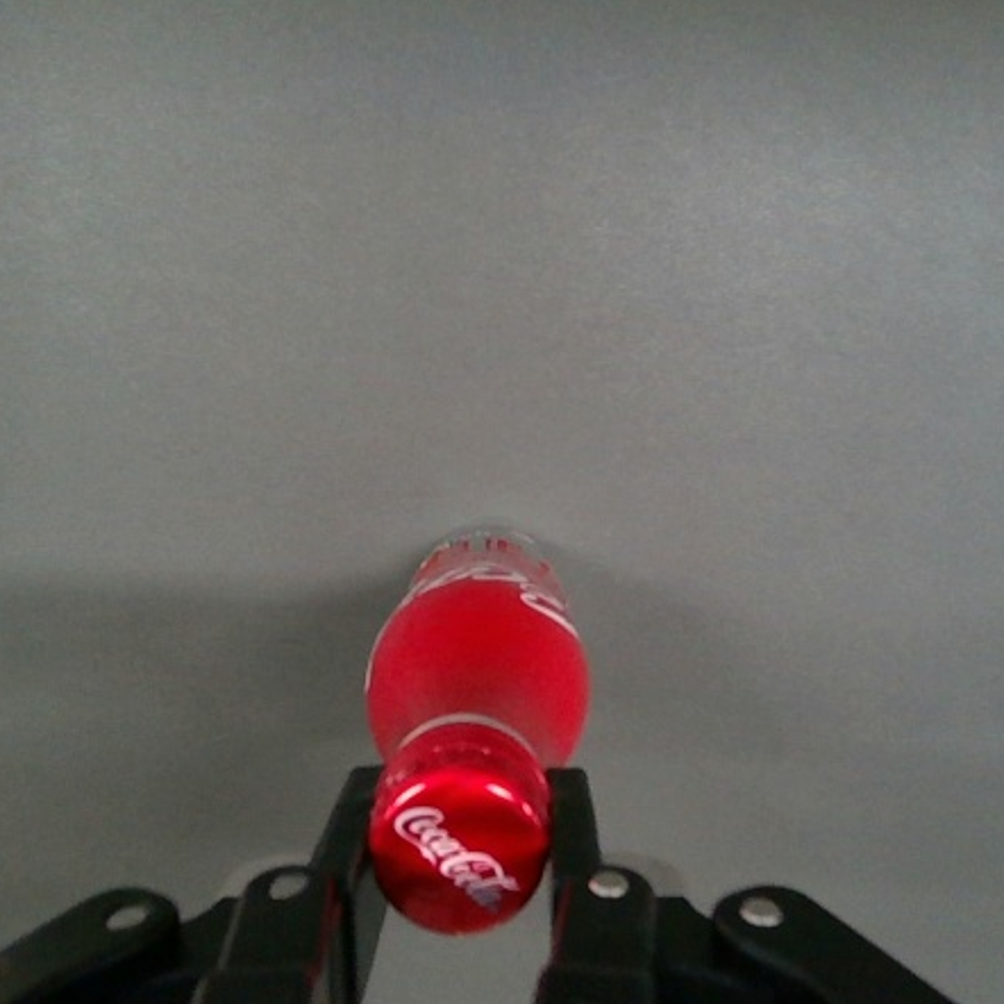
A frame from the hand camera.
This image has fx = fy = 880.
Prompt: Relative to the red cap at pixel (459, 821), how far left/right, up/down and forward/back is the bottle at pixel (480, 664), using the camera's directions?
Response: 0 cm to the right; 1 cm up; 5 cm forward.

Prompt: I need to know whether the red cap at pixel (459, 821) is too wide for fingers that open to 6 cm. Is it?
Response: No.

